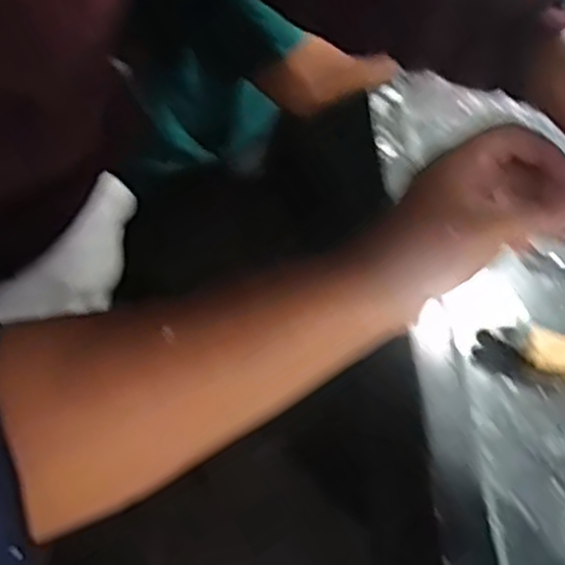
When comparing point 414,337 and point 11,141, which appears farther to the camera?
point 414,337

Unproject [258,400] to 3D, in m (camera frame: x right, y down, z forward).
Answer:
(-0.013, 0.066, 0.456)

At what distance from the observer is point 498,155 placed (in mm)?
463

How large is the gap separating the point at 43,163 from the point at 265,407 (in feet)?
0.717

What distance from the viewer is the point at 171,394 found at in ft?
1.418

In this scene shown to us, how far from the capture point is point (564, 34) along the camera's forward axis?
1.599ft

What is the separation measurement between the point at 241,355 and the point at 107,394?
7.3 cm

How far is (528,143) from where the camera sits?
0.473 meters

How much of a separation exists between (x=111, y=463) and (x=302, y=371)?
0.113 m

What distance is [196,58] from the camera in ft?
2.830

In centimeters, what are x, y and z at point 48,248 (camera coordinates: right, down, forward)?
(-19.8, -3.1, 68.4)

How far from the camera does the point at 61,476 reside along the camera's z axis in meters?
0.420

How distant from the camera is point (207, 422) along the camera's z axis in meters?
0.448

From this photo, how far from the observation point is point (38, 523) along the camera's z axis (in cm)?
42.4

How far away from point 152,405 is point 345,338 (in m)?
0.113

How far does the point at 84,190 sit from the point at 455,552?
1.411 feet

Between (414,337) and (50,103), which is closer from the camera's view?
(50,103)

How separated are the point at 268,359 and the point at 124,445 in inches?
3.46

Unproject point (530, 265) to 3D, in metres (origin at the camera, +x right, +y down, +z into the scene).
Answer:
(0.205, -0.014, 0.634)

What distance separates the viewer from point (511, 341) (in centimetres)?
56.8
